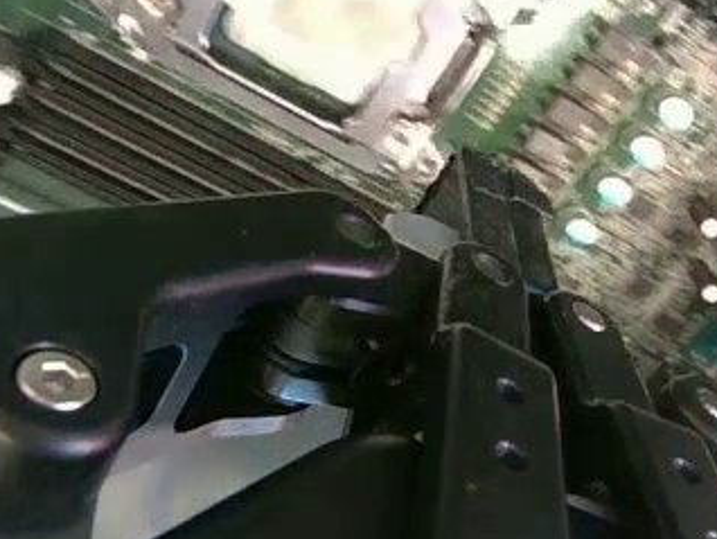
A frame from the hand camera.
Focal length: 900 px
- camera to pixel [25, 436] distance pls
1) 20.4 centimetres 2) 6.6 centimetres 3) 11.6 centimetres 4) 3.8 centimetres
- 2
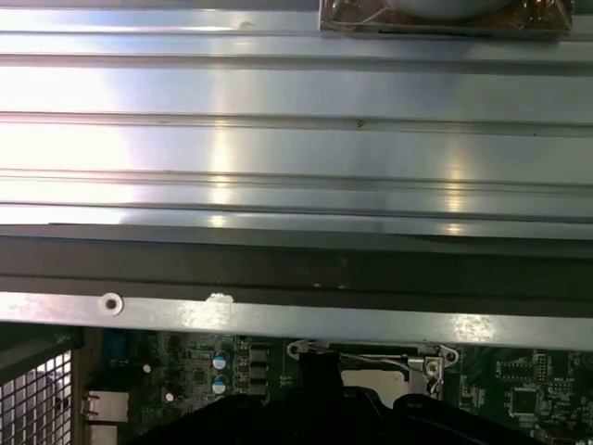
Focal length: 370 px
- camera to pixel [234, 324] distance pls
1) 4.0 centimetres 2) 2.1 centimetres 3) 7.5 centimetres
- 3
